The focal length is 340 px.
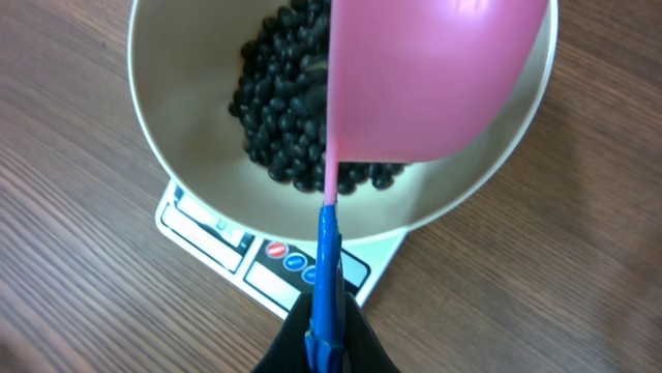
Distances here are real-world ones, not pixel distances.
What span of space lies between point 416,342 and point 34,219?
0.310 m

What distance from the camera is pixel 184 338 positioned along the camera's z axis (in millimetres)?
243

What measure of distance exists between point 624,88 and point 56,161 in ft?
1.333

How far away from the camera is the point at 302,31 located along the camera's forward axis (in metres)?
0.184

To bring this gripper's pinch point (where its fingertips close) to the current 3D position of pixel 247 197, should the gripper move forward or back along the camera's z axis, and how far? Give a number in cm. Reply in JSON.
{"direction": "forward", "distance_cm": 6.2}

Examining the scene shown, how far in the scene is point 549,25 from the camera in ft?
0.376

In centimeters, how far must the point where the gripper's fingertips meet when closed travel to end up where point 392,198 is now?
8.1

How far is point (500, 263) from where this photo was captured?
8.18 inches

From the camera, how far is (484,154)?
128 millimetres

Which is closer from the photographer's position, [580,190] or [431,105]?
[431,105]

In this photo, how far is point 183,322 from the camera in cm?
24.3

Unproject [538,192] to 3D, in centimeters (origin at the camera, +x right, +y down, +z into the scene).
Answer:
(13.0, 0.4, 20.6)

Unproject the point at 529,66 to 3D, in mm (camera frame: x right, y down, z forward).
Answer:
(74, -44, 122)

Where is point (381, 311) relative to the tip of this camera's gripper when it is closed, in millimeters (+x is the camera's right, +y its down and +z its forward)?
(35, 47, 124)

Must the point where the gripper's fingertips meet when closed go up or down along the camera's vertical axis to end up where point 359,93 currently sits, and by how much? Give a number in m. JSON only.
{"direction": "up", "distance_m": 0.058}

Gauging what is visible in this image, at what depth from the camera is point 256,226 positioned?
132 mm

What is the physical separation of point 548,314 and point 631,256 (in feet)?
0.190

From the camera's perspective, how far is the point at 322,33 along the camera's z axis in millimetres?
180

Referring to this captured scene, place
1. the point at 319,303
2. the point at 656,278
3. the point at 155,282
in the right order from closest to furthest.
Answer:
the point at 319,303 → the point at 656,278 → the point at 155,282

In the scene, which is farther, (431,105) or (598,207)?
(598,207)

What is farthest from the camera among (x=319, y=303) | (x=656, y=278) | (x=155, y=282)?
(x=155, y=282)

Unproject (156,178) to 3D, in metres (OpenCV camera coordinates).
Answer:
(-0.129, -0.005, 0.252)

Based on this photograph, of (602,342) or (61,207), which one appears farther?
(61,207)

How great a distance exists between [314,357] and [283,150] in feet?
0.425

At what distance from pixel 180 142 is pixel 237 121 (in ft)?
0.159

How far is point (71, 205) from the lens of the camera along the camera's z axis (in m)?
0.265
